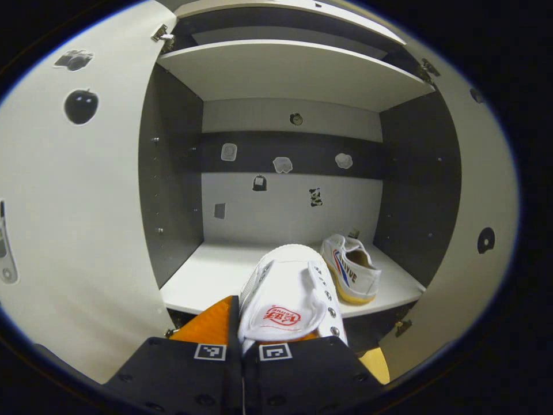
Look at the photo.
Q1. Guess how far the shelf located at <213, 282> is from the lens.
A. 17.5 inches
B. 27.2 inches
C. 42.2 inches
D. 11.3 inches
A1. D. 11.3 inches

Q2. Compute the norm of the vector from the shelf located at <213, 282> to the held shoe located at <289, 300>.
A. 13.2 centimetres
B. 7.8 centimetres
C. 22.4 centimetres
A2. C. 22.4 centimetres

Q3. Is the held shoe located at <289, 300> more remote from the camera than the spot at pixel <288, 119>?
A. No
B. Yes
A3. A. No

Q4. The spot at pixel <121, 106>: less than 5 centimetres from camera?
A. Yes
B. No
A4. B. No

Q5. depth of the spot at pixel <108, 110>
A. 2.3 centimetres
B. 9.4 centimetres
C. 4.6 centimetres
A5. B. 9.4 centimetres

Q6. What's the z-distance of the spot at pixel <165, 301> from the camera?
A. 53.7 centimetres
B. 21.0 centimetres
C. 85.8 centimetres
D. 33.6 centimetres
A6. B. 21.0 centimetres

